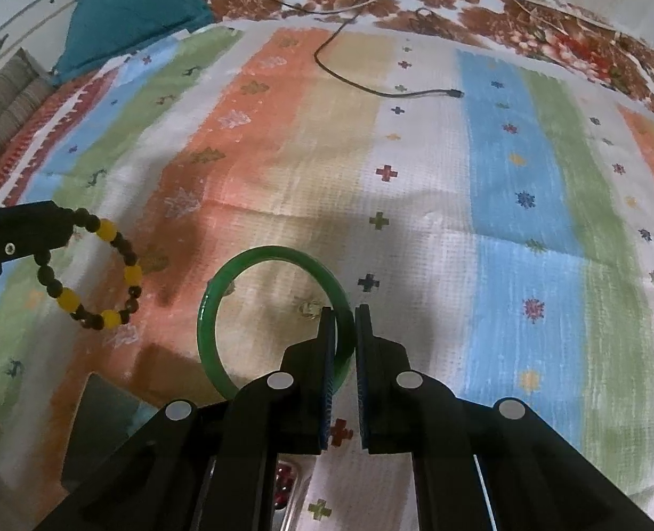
[request] Now determine: the spot at pixel (459, 230) or the spot at pixel (261, 429), which is farther from the camera?
[reply] the spot at pixel (459, 230)
[request] dist the spot at pixel (280, 165) to the spot at pixel (410, 11) (cm)? Round it.
[reply] ~50 cm
[request] depth of the spot at pixel (407, 72)
(in cm) Round it.
[reply] Depth: 39 cm.
[request] How far is the spot at pixel (349, 167) from me, looking through this camera (cm)? Round it.
[reply] About 30 cm.
[request] What is the distance between the camera and the spot at pixel (151, 132) (cm)? Round it.
[reply] It's 35 cm away.
[request] The spot at pixel (410, 11) and the spot at pixel (280, 165): which of them is farther from the lens?
[reply] Probably the spot at pixel (410, 11).
